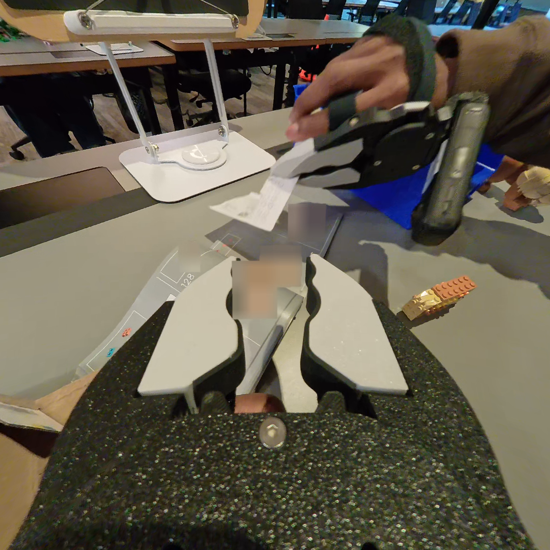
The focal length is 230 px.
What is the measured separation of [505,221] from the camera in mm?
386

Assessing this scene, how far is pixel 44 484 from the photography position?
0.150 ft

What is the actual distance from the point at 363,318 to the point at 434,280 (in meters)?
0.268

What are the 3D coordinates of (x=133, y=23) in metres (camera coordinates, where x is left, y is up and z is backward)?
(0.161, 0.287, -0.264)

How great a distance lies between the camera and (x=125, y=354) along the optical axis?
71 mm

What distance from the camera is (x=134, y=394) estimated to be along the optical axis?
6.1cm

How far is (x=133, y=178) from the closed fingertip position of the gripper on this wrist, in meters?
0.331

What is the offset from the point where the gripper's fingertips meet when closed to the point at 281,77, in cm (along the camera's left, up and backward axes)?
(-5.6, 176.3, -192.6)

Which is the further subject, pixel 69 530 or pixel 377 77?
pixel 377 77

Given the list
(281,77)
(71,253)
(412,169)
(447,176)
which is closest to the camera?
(447,176)

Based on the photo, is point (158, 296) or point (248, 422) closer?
point (248, 422)

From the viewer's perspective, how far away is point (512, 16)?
429.2cm

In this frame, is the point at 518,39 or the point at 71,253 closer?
the point at 518,39

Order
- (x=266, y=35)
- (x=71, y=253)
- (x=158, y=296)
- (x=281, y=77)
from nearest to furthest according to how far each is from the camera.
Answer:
(x=158, y=296) → (x=71, y=253) → (x=266, y=35) → (x=281, y=77)

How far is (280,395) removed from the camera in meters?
0.196

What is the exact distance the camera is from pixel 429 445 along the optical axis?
51 millimetres

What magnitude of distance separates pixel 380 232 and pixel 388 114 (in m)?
0.183

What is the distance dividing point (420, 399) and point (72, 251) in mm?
339

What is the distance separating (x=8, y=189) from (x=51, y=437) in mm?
337

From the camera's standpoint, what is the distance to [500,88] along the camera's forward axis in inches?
7.99

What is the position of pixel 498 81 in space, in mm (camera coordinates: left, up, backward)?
(-193, 168, -200)

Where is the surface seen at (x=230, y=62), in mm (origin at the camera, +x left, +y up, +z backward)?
(308, 1459, -1585)

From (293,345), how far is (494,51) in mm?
306

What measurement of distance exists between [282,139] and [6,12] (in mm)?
382

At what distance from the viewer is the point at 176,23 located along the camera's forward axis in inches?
11.33

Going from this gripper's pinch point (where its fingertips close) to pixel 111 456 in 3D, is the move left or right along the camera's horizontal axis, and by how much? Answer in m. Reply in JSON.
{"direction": "left", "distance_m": 0.034}

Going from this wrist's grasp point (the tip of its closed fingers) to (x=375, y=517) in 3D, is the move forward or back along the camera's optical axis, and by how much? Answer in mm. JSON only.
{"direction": "back", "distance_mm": 105}
